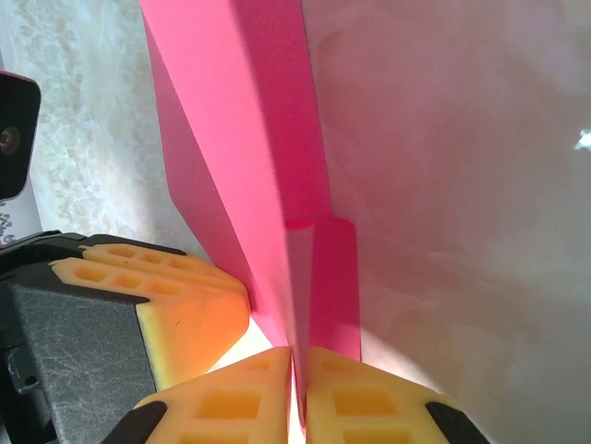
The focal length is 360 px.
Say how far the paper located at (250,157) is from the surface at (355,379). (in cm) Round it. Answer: about 6 centimetres
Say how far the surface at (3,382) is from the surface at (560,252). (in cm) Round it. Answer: about 14 centimetres
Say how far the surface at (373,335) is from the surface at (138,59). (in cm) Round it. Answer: about 16 centimetres
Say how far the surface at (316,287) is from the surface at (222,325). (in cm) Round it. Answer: about 4 centimetres
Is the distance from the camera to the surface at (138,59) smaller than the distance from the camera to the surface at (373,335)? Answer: nope
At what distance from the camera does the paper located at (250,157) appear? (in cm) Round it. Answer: about 10 centimetres
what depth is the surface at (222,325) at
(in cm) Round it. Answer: about 12 centimetres
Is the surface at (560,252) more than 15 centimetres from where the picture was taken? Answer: nope
